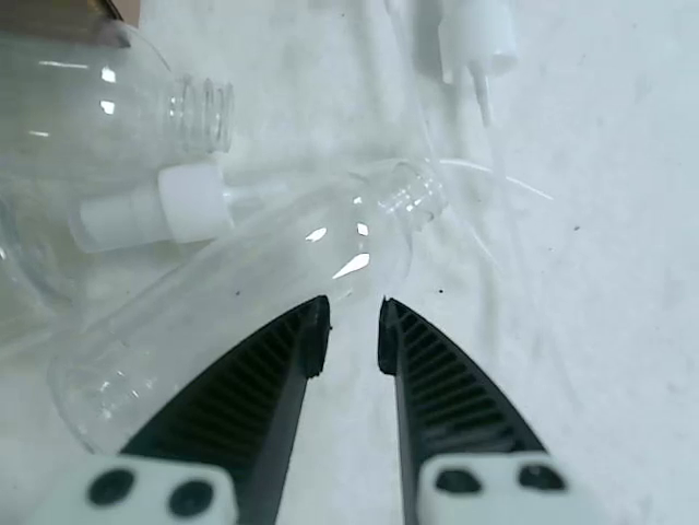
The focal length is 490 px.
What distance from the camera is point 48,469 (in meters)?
0.156

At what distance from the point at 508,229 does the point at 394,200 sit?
4.4cm

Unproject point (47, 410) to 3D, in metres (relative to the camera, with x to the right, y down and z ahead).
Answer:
(-0.099, 0.047, 0.156)

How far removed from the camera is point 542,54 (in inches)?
7.28

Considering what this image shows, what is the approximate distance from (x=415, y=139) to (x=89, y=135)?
108 mm

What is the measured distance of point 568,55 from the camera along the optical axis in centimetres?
18.7

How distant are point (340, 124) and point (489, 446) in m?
0.122

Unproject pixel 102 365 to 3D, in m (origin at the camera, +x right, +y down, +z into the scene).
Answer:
(-0.083, 0.033, 0.158)

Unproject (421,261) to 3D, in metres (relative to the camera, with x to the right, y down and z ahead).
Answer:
(0.021, 0.000, 0.178)

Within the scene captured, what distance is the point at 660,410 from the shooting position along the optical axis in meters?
0.194

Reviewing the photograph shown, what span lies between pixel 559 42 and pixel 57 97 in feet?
0.579

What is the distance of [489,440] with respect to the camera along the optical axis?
0.287 feet

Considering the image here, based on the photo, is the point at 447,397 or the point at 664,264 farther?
the point at 664,264

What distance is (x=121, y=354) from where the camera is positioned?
0.158 meters

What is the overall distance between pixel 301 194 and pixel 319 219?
0.036 feet

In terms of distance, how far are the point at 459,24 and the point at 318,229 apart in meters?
0.082

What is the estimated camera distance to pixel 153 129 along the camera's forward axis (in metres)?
0.162

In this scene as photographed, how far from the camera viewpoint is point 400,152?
0.579 ft

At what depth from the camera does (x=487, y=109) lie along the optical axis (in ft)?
0.588

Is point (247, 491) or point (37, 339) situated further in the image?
point (37, 339)
